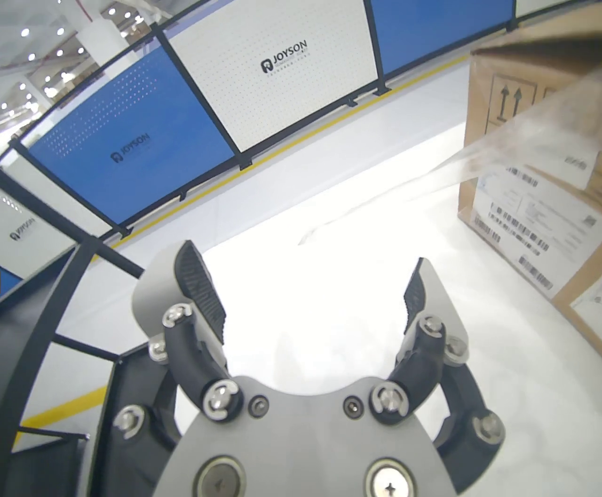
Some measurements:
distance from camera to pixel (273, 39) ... 163 centimeters.
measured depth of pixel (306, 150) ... 194 centimeters.
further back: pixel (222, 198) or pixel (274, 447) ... Pixel (222, 198).
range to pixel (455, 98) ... 160 centimeters.
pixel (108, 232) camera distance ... 219 centimeters.
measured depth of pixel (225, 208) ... 186 centimeters.
